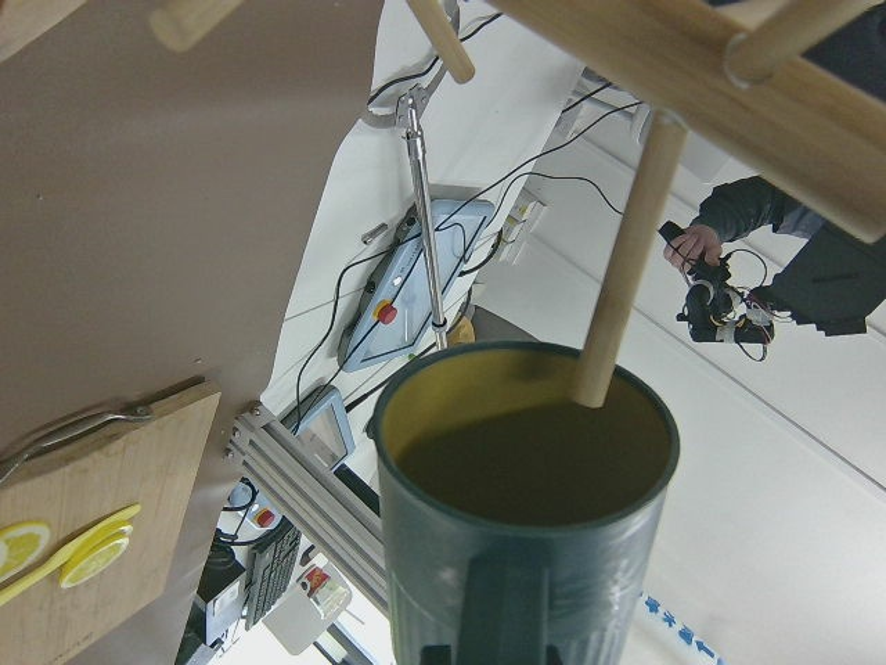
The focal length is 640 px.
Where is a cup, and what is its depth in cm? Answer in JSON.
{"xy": [523, 495], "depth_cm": 21.6}
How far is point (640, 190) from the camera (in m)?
0.16
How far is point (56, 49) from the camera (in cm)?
26.8
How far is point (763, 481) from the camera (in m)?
2.36
